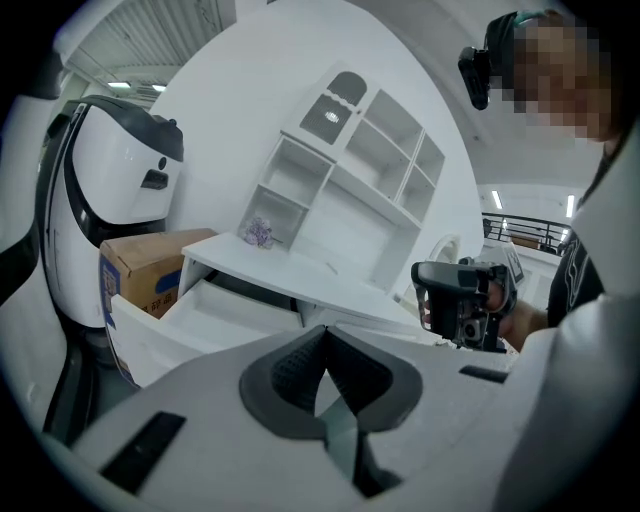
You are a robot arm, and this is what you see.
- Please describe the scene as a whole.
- A white desk with an attached shelving unit stands against a white wall, with a small purple decoration on its surface. A cardboard box and a black-and-white machine are on the left, while a person wearing head-mounted equipment holds a black device on the right. Dark gripper jaws appear in the foreground.
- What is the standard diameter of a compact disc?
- 12 centimetres
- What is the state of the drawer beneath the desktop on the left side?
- Pulled open
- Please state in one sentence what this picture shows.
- The picture shows a wide-angle view past a dark gripper towards a white desk with shelving, with a person holding a black device on the right.
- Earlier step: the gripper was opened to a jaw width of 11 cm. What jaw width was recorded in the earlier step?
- The recorded jaw width was 11 cm.
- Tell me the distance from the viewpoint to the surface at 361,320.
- About 45.8 cm.
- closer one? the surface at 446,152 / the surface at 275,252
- The surface at 275,252.
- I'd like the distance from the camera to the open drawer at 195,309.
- Around 36.1 cm.
